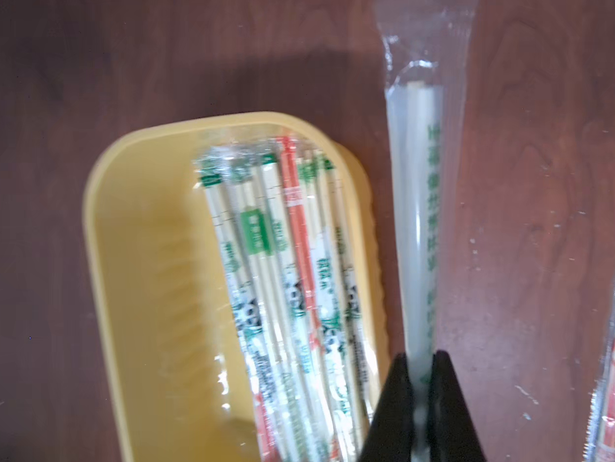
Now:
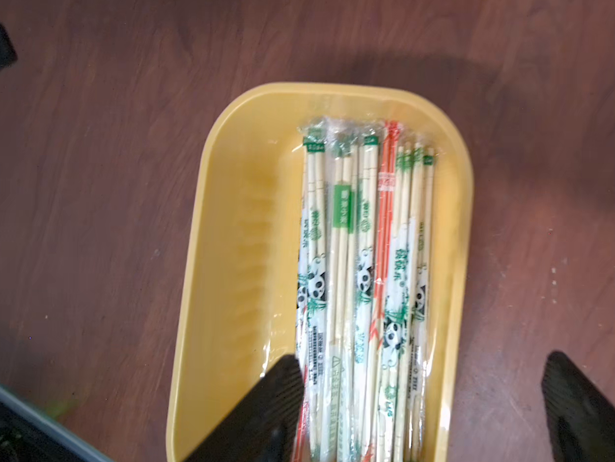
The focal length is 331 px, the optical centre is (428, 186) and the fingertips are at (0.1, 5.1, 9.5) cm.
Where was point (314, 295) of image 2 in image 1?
[249, 323]
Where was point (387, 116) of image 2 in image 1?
[275, 132]
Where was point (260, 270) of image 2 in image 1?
[196, 309]
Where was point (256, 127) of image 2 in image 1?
[141, 175]
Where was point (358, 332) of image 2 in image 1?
[300, 345]
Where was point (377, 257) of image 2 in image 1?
[301, 271]
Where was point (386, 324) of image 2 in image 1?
[324, 332]
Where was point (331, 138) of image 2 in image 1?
[226, 167]
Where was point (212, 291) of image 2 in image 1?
[144, 347]
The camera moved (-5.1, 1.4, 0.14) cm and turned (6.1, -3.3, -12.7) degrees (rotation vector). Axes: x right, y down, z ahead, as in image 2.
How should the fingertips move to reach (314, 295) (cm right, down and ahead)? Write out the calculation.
Same point in image 1: (249, 323)
Lens distortion: small
Without the rotation = (249, 323) rotated by (-6.1, 3.3, 12.7) degrees = (236, 319)
Disparity in x = 236 - 314 = -78 px
Pixels from centre = 236 - 428 = -192 px
Depth = (focal length * move right - pixels from centre * move ahead) / disparity = (331 * (-5.1) - (-192) * 0.14) / (-78) = (-1688.1 - (-26.88)) / (-78) = -1661.22 / (-78) = 21.3 cm
Right of the camera ~ -7.3 cm
Down from the camera ~ 6.5 cm
From the fingertips = (right, down, depth) - fingertips = (-7.3, 6.5, 21.3) - (0.1, 5.1, 9.5) = (-7.4, 1.4, 11.8) cm
Between the fingers? no
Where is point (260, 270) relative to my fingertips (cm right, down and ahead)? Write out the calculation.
Same point in image 1: (196, 309)
Lens distortion: small
Without the rotation = (196, 309) rotated by (-6.1, 3.3, 12.7) degrees = (191, 292)
Disparity in x = 191 - 260 = -69 px
Pixels from centre = 191 - 428 = -237 px
Depth = (focal length * move right - pixels from centre * move ahead) / disparity = (331 * (-5.1) - (-237) * 0.14) / (-69) = (-1688.1 - (-33.18)) / (-69) = -1654.92 / (-69) = 24.0 cm
Right of the camera ~ -12.1 cm
Down from the camera ~ 5.7 cm
From the fingertips = (right, down, depth) - fingertips = (-12.1, 5.7, 24.0) - (0.1, 5.1, 9.5) = (-12.2, 0.6, 14.5) cm
Between the fingers? no
